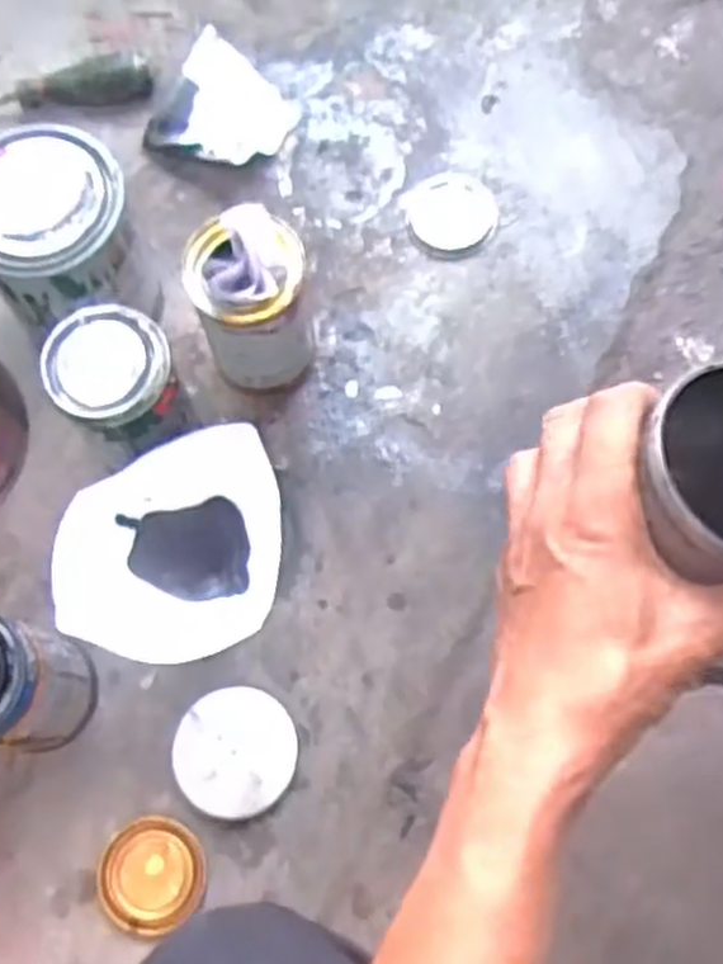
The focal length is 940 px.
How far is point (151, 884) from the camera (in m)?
0.579
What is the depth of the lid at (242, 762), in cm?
59.8
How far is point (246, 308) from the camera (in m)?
0.583
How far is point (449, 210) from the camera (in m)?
0.697
